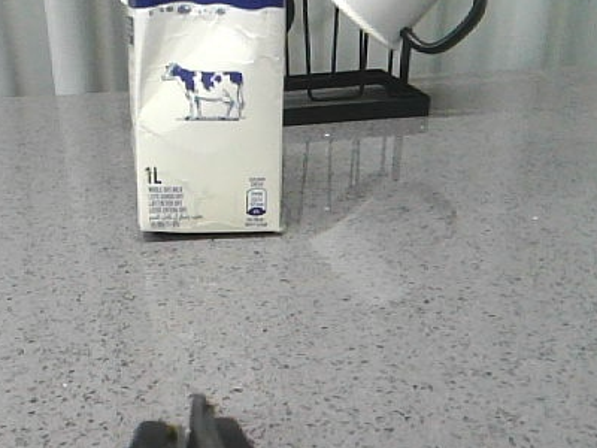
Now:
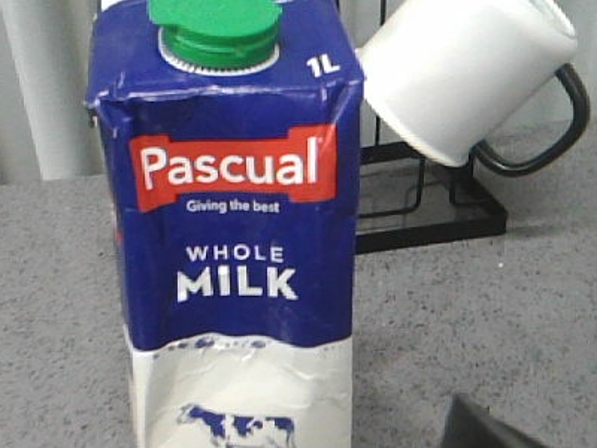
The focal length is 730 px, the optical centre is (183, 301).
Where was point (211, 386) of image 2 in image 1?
[187, 47]
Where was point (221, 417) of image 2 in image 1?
[193, 74]
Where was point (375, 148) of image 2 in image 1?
[332, 74]
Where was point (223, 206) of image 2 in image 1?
out of view
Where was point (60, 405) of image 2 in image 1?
[69, 182]
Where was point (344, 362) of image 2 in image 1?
[278, 27]
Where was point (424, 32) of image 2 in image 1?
out of view
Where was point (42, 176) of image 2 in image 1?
[56, 92]
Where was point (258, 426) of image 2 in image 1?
[218, 80]
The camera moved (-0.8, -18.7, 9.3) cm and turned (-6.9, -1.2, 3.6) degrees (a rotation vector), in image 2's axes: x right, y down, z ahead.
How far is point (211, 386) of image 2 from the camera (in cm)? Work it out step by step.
Same point in image 1: (187, 47)
Lens distortion: small
Without the rotation = (187, 47) rotated by (6.9, 1.2, -3.6) degrees = (183, -57)
Disparity in y = -57 - 386 = -443 px
Pixels from centre = -57 - 301 = -358 px
Depth = (focal length * move down - pixels from centre * move ahead) / disparity = (730 * (-18.7) - (-358) * 9.3) / (-443) = (-13651 - (-3329.4)) / (-443) = -10321.6 / (-443) = 23.3 cm
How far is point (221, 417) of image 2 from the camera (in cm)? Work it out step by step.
Same point in image 1: (193, 74)
Lens distortion: small
Without the rotation = (193, 74) rotated by (6.9, 1.2, -3.6) degrees = (191, -27)
Disparity in y = -27 - 417 = -444 px
Pixels from centre = -27 - 301 = -328 px
Depth = (focal length * move down - pixels from centre * move ahead) / disparity = (730 * (-18.7) - (-328) * 9.3) / (-444) = (-13651 - (-3050.4)) / (-444) = -10600.6 / (-444) = 23.9 cm
